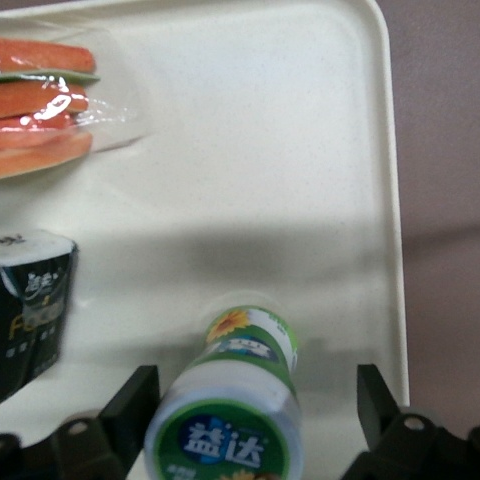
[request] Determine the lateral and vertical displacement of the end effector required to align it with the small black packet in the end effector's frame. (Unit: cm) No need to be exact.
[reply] left by 11 and up by 2
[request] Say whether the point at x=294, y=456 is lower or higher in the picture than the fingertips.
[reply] lower
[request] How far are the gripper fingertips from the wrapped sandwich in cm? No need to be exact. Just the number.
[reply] 14
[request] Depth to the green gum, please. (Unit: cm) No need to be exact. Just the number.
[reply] 12
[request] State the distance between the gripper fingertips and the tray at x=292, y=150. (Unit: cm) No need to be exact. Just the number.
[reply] 11
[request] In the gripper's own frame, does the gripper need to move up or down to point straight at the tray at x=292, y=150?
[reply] up
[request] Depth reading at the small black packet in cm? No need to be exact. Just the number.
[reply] 17
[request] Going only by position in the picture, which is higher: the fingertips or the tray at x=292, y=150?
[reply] the tray at x=292, y=150
